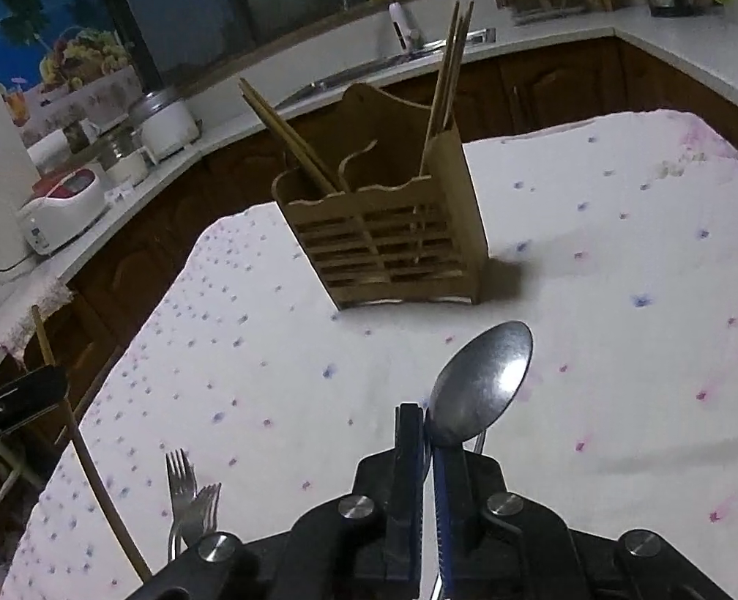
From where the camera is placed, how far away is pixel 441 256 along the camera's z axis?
0.352 m

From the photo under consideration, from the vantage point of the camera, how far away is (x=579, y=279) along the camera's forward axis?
33.4cm

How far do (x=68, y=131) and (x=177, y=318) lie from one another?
1.615 meters

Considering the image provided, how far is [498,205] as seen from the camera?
0.470 metres

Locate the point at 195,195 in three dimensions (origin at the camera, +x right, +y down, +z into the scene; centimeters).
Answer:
(-62.5, -36.7, 149.3)

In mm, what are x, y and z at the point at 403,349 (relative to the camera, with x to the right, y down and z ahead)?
(27, 40, 356)

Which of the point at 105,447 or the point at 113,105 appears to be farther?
the point at 113,105

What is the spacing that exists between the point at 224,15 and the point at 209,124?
1.868ft

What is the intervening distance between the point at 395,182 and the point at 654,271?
9.06 inches

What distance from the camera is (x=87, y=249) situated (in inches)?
41.70

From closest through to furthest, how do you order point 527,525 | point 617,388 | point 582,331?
point 527,525 → point 617,388 → point 582,331

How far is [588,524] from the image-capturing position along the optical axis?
192mm

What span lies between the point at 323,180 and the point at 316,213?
46mm

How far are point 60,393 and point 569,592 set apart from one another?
22.3 cm

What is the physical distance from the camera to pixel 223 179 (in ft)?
5.158

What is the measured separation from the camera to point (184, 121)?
5.686 ft

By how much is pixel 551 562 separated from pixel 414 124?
34.3cm

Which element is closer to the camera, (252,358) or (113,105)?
(252,358)

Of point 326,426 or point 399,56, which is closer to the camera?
point 326,426

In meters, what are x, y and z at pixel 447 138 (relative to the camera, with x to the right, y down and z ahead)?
(0.057, -0.122, 0.320)

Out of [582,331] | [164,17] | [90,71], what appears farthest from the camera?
[164,17]

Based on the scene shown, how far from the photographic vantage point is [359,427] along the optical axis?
310mm

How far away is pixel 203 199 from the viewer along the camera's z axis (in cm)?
152.7
